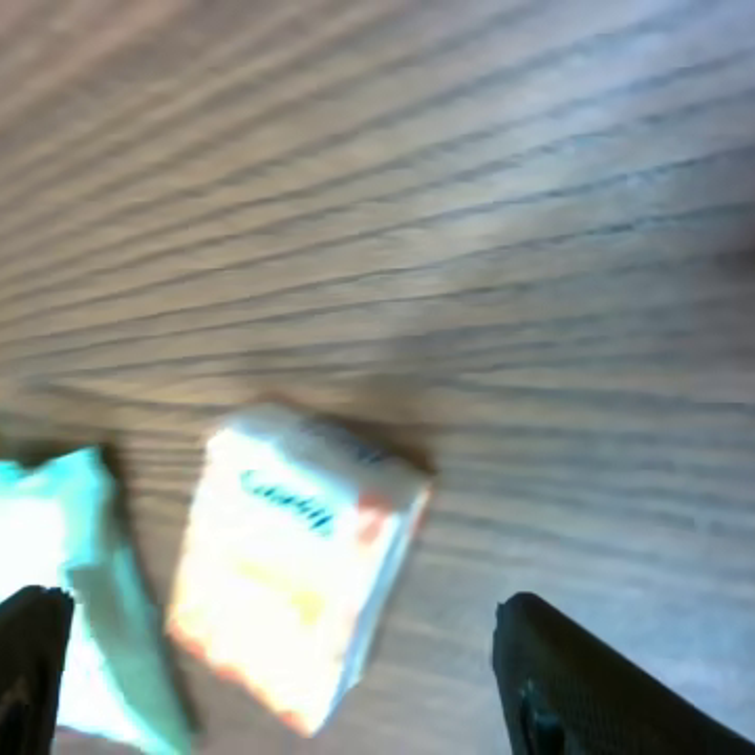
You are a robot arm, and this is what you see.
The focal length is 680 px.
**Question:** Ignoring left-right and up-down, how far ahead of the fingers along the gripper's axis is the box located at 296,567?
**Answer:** 2.2 inches ahead.

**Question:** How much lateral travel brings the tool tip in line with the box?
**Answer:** Roughly 0.1 inches right.

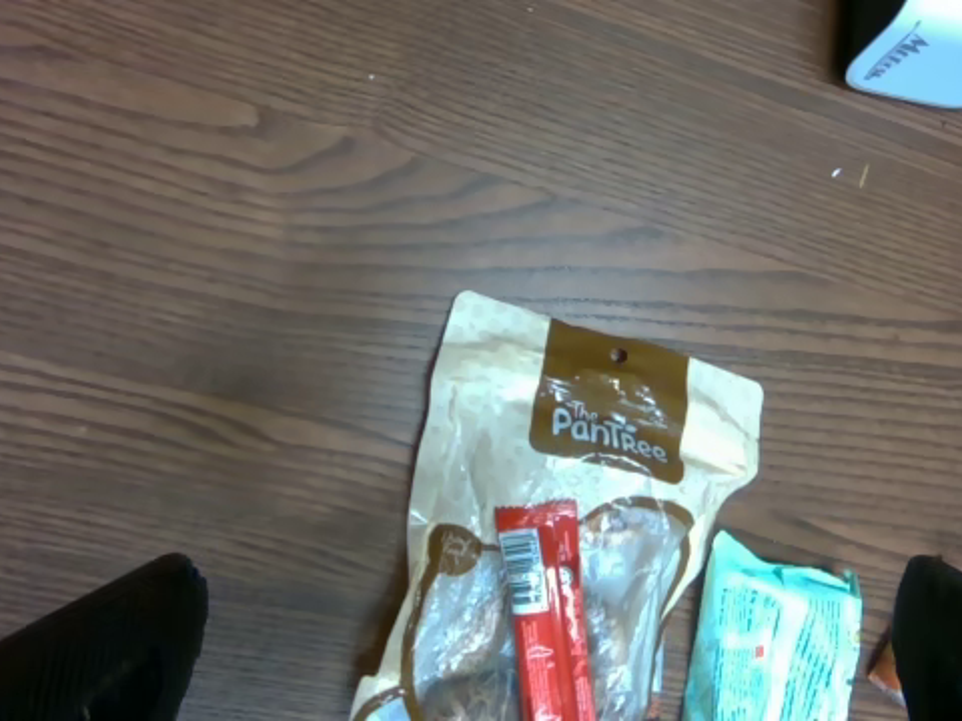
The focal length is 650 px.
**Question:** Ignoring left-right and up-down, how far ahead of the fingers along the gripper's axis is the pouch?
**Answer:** 5.8 inches ahead.

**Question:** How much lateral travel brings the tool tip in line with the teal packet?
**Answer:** Roughly 4.0 inches right.

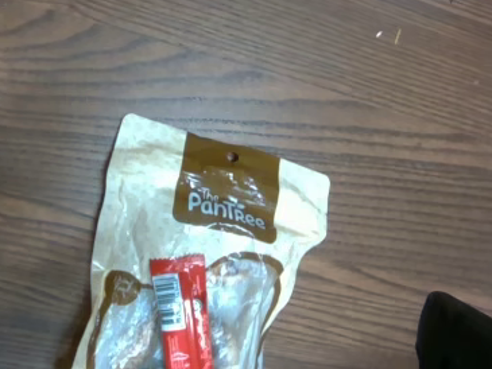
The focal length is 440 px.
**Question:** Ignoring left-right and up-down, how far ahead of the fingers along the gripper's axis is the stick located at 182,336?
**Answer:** 4.6 inches ahead.

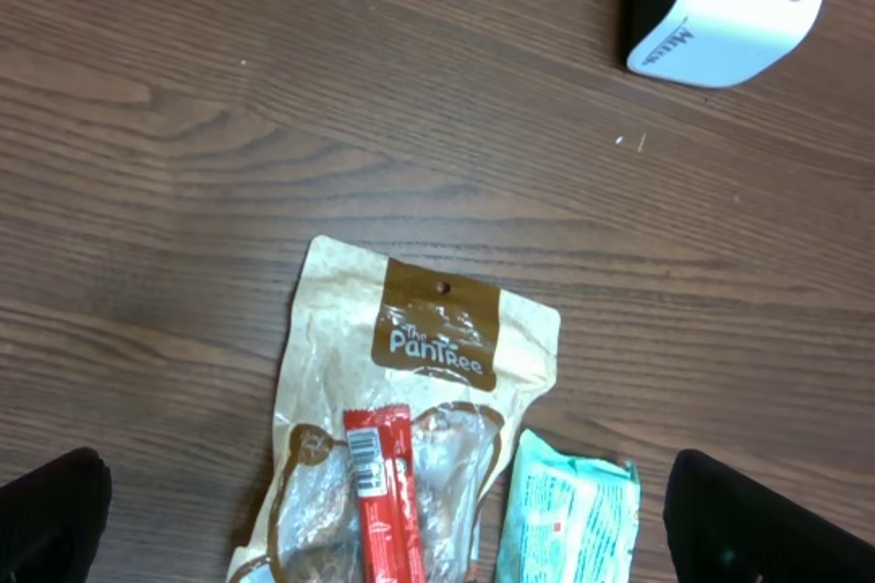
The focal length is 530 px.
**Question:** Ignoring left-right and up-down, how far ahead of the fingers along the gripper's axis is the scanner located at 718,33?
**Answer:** 10.1 inches ahead.

